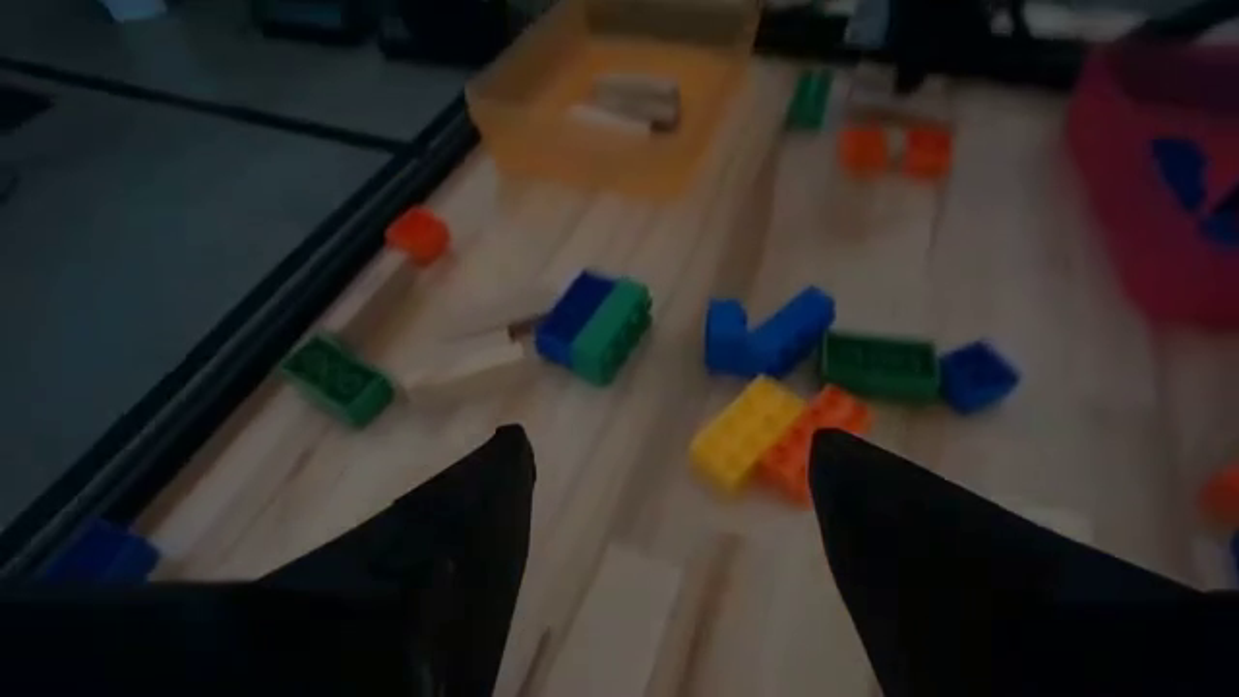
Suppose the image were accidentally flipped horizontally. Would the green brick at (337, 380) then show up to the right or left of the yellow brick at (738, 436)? Right
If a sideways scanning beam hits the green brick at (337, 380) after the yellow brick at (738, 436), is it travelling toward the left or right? Left
